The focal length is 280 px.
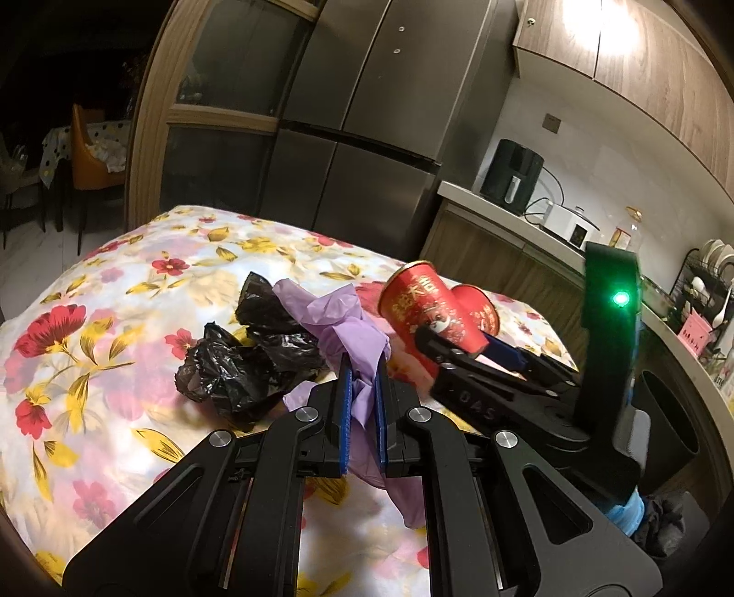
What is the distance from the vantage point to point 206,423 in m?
0.137

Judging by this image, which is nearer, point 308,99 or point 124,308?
point 124,308

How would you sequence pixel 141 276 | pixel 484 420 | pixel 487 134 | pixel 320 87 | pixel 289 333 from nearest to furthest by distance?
pixel 484 420, pixel 289 333, pixel 141 276, pixel 320 87, pixel 487 134

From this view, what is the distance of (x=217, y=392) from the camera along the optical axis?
0.410ft

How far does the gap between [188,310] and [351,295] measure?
16.6 centimetres

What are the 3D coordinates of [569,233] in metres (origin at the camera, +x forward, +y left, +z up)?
(0.858, -0.807, 0.232)

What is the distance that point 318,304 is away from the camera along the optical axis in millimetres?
128

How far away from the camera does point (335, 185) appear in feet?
3.090

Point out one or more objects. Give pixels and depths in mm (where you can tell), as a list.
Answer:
- crumpled black plastic bag (243, 368): 144 mm
- black appliance (512, 177): 967 mm
- dish rack (707, 285)
- dark bin (665, 413)
- held cup (427, 303): 208 mm
- crumpled purple plastic bag (342, 317): 124 mm

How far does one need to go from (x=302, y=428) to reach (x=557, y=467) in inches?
4.22

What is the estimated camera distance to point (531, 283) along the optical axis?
2.648 ft

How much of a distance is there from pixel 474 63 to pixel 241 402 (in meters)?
0.976

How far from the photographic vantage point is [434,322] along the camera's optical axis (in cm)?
20.1

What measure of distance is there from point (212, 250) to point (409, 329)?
25.8 cm

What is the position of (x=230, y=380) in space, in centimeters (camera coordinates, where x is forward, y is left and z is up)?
(13.1, 7.1, -4.6)

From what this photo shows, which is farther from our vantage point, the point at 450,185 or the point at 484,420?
the point at 450,185

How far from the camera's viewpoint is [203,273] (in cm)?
26.0

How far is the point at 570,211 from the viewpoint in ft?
2.786
